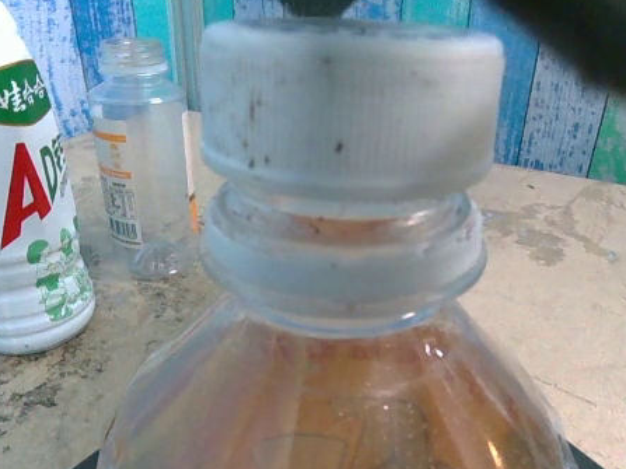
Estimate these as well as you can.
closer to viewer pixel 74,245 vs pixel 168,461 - pixel 168,461
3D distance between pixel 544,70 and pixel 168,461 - 25.5 inches
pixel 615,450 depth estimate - 9.6 inches
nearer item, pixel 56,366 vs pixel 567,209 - pixel 56,366
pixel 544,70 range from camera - 24.1 inches
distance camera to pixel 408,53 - 1.7 inches
